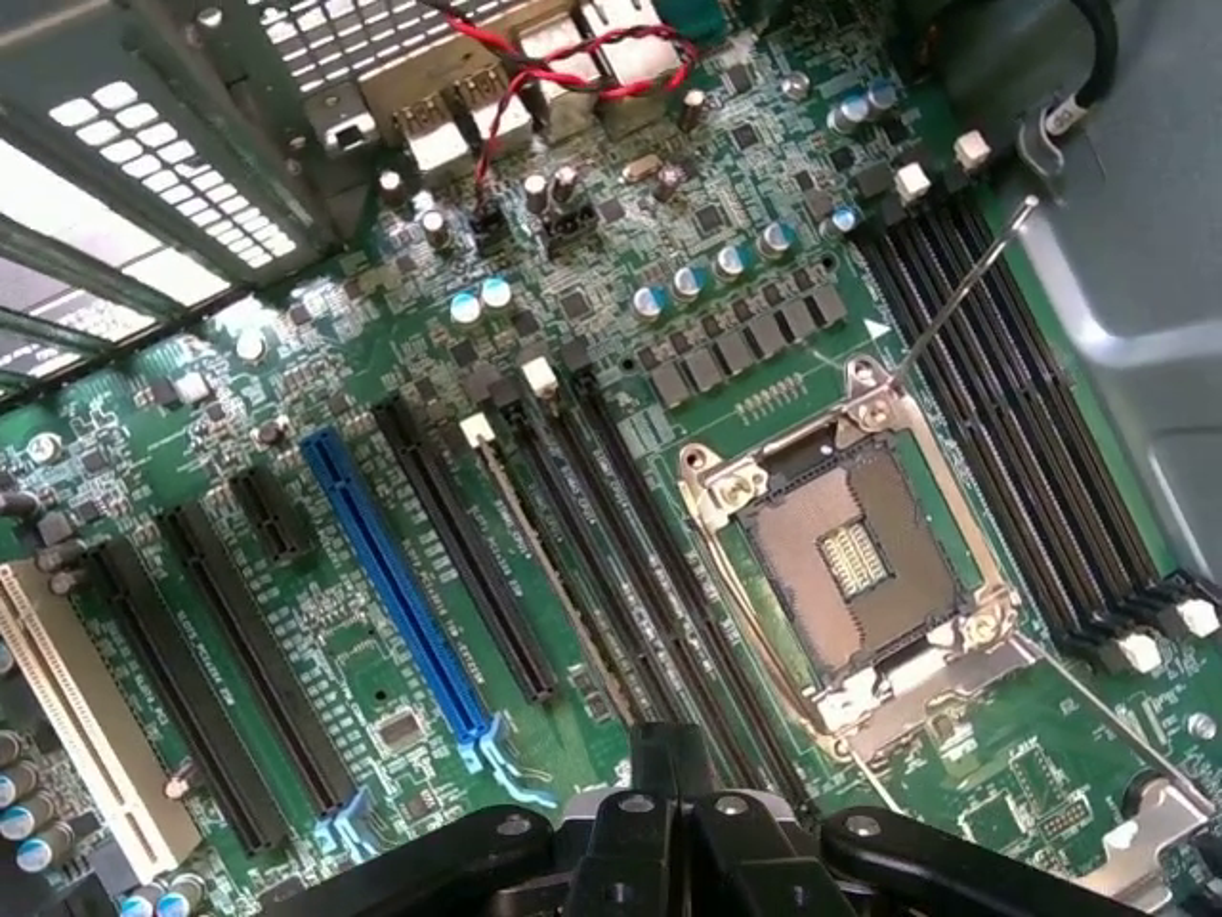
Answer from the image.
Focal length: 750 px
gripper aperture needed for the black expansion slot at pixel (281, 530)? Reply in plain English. Side to side, the width of the black expansion slot at pixel (281, 530) is about 0.5 inches.
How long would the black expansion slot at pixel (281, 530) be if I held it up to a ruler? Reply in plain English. The actual length of the black expansion slot at pixel (281, 530) is close to 1.0 inches.
